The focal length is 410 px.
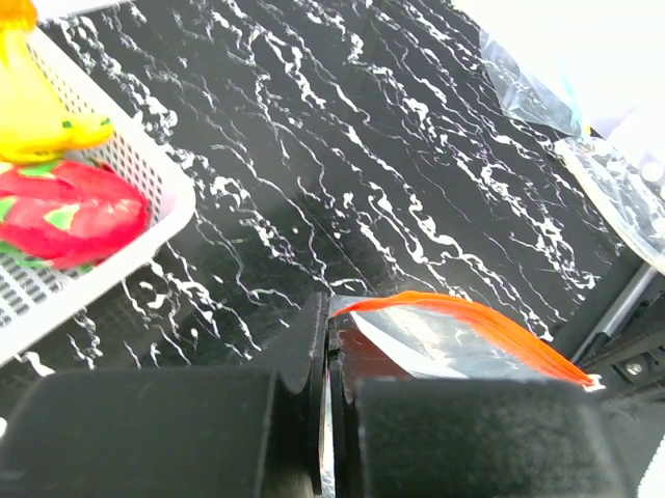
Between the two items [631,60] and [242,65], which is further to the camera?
[631,60]

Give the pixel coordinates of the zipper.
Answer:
(468, 311)

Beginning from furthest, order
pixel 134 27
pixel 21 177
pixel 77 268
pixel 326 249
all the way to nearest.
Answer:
pixel 134 27, pixel 326 249, pixel 77 268, pixel 21 177

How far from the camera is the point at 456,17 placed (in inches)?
28.22

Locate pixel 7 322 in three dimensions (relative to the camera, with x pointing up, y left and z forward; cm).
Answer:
(-6.1, 28.8, 35.4)

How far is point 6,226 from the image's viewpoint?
1.023 feet

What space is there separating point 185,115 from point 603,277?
58.6cm

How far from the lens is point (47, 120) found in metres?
0.29

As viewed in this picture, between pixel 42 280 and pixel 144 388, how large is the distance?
42.3 cm

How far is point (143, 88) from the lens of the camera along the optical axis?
0.50 metres

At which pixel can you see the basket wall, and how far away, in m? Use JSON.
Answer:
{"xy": [145, 171], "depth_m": 0.356}

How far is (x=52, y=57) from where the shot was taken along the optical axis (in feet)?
1.18

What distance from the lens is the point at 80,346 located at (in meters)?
0.36

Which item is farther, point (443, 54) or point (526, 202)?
point (443, 54)

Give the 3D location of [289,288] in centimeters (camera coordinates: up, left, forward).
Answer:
(-3.8, 4.8, 43.3)

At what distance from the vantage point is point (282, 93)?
54.5 cm

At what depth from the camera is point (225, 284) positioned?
16.47 inches

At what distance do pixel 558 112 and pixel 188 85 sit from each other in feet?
1.81

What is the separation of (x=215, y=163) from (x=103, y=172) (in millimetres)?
145
